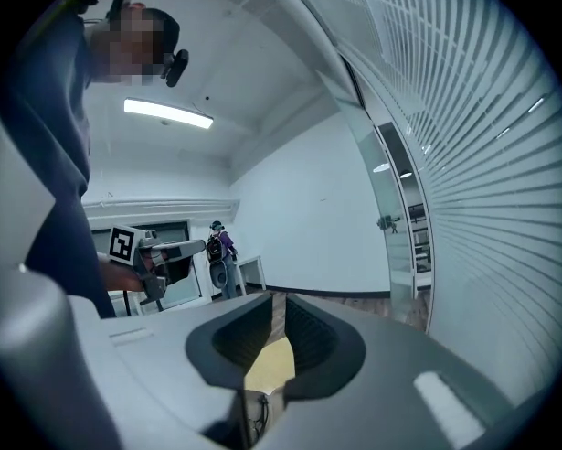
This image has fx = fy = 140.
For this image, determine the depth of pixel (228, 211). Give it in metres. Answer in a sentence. The photo places pixel (228, 211) at a depth of 3.23 m.
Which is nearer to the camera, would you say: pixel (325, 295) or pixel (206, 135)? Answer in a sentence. In this photo, of pixel (325, 295) and pixel (206, 135), the one closer to the camera is pixel (325, 295).
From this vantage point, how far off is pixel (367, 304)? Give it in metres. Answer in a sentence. In this image, the depth of pixel (367, 304) is roughly 1.39 m.
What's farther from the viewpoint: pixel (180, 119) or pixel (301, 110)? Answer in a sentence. Between pixel (180, 119) and pixel (301, 110), the object deeper in the scene is pixel (301, 110).
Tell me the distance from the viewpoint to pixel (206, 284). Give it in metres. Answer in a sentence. The depth at pixel (206, 284) is 2.57 m.
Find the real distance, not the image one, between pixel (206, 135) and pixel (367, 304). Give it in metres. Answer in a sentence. Pixel (206, 135) and pixel (367, 304) sit about 3.90 m from each other.
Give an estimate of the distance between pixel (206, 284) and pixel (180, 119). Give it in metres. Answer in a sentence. The actual distance between pixel (206, 284) and pixel (180, 119) is close to 2.96 m.
